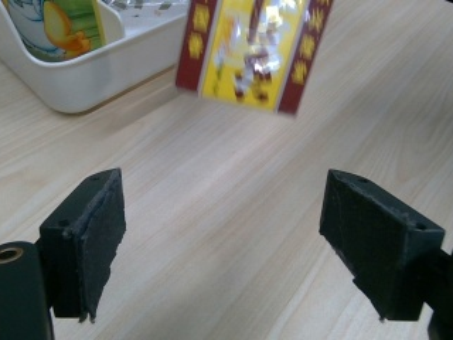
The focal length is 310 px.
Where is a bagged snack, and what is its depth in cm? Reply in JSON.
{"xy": [252, 38], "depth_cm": 12.9}
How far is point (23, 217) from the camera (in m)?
0.180
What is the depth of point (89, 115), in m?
0.232
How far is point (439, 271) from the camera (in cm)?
6.5
